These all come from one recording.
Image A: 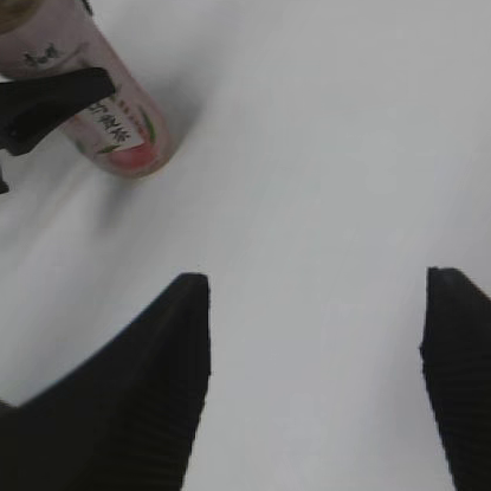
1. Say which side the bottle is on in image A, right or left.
left
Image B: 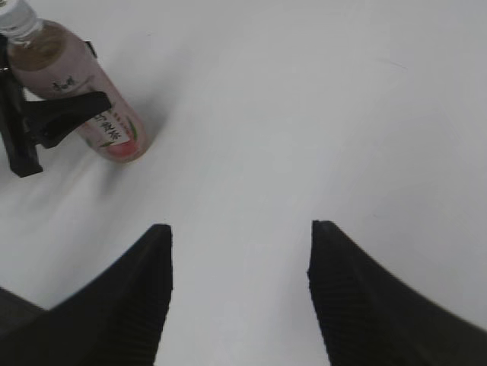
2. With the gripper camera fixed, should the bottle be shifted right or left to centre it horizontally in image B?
right
